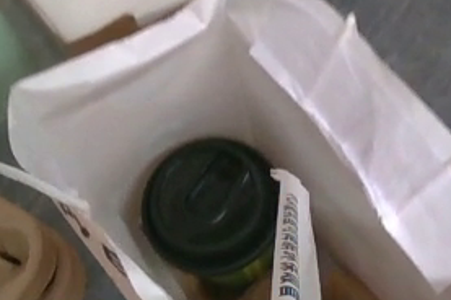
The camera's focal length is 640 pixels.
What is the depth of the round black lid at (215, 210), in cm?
38.6
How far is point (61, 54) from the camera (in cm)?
58.7
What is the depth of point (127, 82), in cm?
30.7
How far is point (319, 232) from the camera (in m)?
0.47
